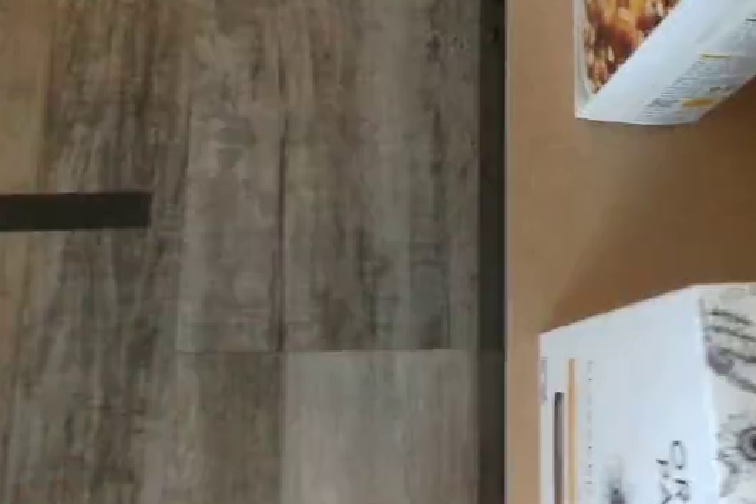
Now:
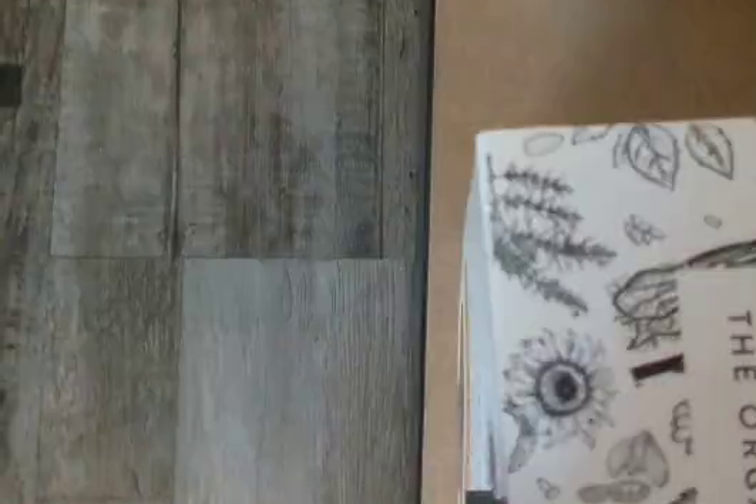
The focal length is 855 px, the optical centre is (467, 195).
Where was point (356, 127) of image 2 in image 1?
[426, 238]
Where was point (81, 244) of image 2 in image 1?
[201, 341]
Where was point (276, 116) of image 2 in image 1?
[361, 230]
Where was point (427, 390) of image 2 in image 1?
[509, 457]
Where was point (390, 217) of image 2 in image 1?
[456, 313]
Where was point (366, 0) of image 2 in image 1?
[432, 135]
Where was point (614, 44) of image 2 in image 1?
[646, 176]
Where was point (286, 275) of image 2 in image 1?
[371, 364]
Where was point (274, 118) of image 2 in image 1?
[358, 232]
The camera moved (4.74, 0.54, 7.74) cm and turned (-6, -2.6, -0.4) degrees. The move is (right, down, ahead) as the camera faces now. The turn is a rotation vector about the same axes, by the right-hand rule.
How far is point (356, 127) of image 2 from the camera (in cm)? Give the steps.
In image 1: (426, 238)
Lens distortion: small
With the camera's turn undone = (426, 238) rotated by (6, 2.6, 0.4) degrees = (465, 148)
Parallax in x = 465 - 356 = 109 px
Pixels from centre = 465 - 467 = -2 px
Depth = (focal length * move right - pixels from centre * move ahead) / parallax = (855 * 4.74 - (-2) * 7.74) / 109 = (4052.7 - (-15.48)) / 109 = 4068.18 / 109 = 37.3 cm
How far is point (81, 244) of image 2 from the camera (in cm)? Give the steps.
In image 1: (201, 341)
Lens distortion: small
With the camera's turn undone = (201, 341) rotated by (6, 2.6, 0.4) degrees = (245, 247)
Parallax in x = 245 - 81 = 164 px
Pixels from centre = 245 - 467 = -222 px
Depth = (focal length * move right - pixels from centre * move ahead) / parallax = (855 * 4.74 - (-222) * 7.74) / 164 = (4052.7 - (-1718.28)) / 164 = 5770.98 / 164 = 35.2 cm
